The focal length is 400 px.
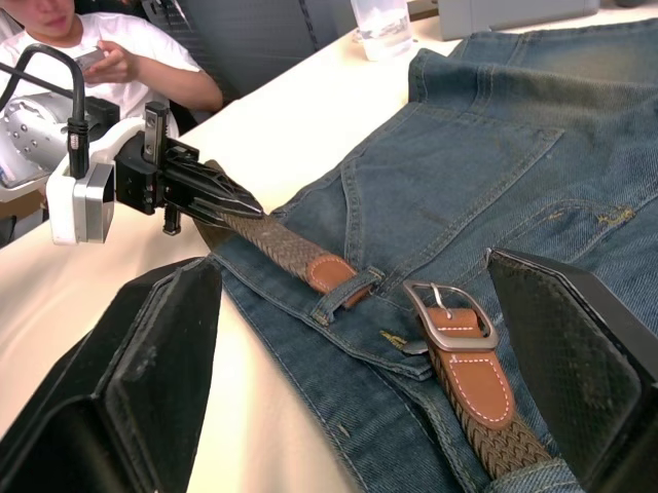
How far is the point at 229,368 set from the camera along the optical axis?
24.5 cm

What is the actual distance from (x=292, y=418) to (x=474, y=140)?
0.26 metres

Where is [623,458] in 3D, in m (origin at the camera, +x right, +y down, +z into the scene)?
(0.044, 0.032, 0.059)

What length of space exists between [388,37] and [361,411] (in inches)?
20.42

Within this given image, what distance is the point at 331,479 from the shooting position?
17.8 centimetres

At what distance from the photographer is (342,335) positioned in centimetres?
22.6

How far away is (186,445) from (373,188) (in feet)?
0.92

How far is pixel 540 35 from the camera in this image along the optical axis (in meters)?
0.43

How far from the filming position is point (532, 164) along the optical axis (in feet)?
0.95

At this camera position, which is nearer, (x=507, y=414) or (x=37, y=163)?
(x=507, y=414)

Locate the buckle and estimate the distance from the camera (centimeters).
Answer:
(449, 312), 19.7 centimeters

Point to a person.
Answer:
[82, 48]

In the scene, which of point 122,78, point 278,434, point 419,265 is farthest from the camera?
point 122,78

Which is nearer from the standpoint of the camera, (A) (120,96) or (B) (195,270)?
(B) (195,270)

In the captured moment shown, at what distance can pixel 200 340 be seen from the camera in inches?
3.15

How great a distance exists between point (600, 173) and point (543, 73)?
0.16m

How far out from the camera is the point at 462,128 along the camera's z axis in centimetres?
35.5

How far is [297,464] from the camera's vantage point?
18.8 cm

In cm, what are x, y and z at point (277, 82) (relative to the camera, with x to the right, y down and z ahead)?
(-8.4, -26.7, 67.4)
